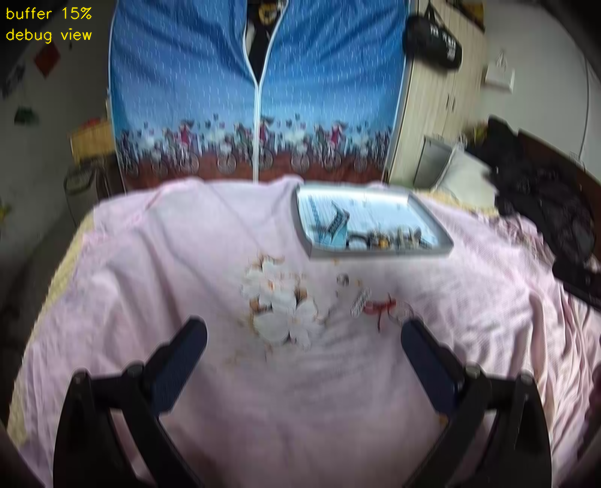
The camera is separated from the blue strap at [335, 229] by 42 cm.
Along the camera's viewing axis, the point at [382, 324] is 32 cm out.
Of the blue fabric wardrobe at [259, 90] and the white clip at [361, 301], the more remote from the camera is the blue fabric wardrobe.
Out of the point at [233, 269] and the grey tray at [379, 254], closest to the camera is the point at [233, 269].
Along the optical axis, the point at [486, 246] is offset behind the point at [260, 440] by 29 cm.
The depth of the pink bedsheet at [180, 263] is 33 cm.
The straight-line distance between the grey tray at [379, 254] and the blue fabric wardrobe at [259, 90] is 92 cm.
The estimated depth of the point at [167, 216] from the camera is 43 cm.
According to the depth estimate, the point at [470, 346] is 28 cm from the camera.
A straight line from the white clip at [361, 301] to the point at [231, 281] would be 21 cm long.
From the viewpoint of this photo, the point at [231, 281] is 34 cm away.
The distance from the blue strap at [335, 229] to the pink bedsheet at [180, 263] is 27 cm.
